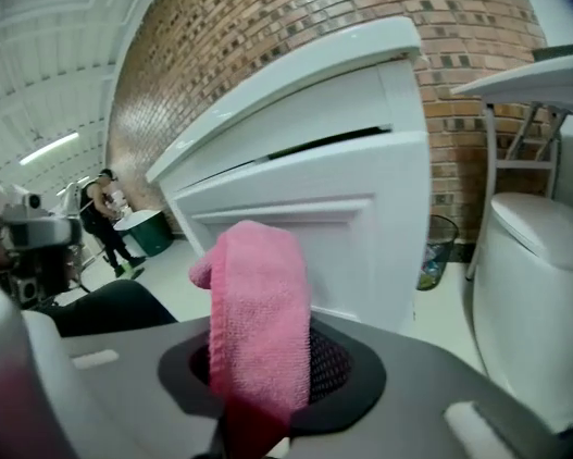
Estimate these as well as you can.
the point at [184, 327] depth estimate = 6.4 cm
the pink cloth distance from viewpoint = 7.3 cm
